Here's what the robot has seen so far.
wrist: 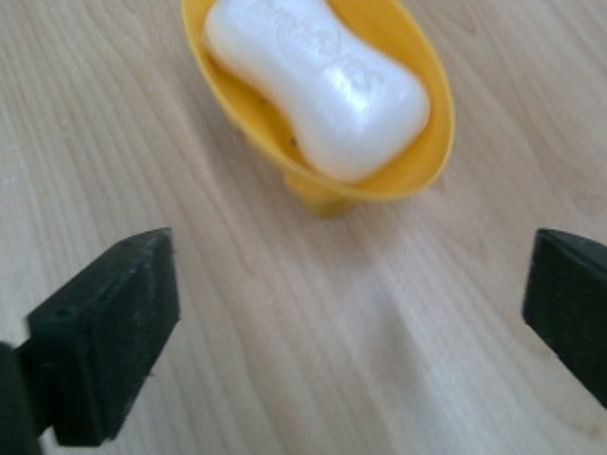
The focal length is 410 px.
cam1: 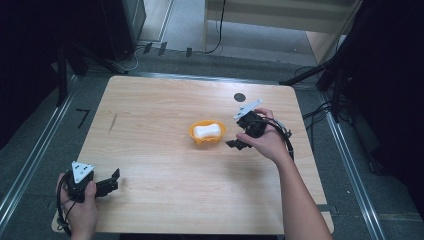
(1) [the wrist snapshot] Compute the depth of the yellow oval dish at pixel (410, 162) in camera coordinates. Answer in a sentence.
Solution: The range from the camera to the yellow oval dish at pixel (410, 162) is 14 cm.
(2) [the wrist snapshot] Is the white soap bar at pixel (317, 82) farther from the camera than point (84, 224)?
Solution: no
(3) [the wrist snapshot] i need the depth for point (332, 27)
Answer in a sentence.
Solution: Looking through the camera, point (332, 27) is about 15 cm away.
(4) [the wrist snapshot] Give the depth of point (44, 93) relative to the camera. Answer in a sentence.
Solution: Point (44, 93) sits 21 cm from the camera.
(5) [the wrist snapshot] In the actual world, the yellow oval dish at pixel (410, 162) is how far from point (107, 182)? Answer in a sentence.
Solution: The distance from the yellow oval dish at pixel (410, 162) to point (107, 182) is 14 cm.
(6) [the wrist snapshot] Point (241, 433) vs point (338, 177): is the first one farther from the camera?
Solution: yes
